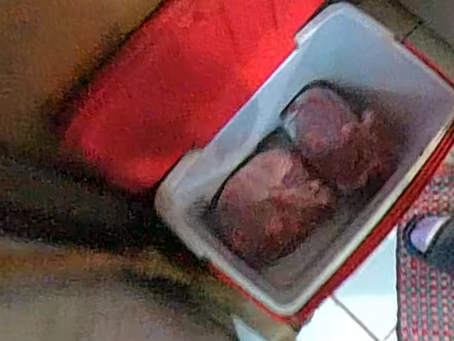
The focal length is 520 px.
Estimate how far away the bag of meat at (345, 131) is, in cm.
98.6
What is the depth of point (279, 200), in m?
0.959
